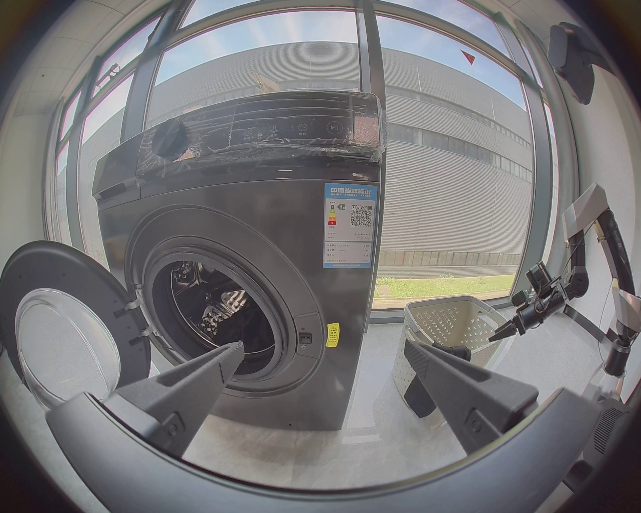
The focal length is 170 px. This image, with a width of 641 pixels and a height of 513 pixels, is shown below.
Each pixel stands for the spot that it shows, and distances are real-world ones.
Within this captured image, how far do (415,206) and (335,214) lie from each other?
31.47 inches

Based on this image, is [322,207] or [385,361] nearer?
[322,207]

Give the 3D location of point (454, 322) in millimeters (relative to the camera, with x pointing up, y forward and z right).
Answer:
(-298, 622, 600)

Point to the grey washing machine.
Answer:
(266, 200)

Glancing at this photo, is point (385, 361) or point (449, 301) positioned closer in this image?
point (449, 301)

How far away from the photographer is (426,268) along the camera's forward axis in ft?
3.123

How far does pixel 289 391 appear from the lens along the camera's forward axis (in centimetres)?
33.3

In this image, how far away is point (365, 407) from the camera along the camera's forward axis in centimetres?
51.0

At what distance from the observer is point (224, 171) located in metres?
0.194

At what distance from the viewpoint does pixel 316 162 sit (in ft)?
0.633

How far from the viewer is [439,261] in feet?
3.080

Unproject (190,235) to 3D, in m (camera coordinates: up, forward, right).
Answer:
(0.033, 0.234, -0.205)

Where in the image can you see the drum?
[213,310]

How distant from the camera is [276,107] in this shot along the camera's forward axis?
17.3cm

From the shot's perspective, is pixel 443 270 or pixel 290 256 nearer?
pixel 290 256

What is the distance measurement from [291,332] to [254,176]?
0.820 ft

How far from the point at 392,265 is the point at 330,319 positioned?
2.594 feet

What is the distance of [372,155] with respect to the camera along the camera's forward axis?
7.33 inches

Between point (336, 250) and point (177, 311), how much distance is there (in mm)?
444
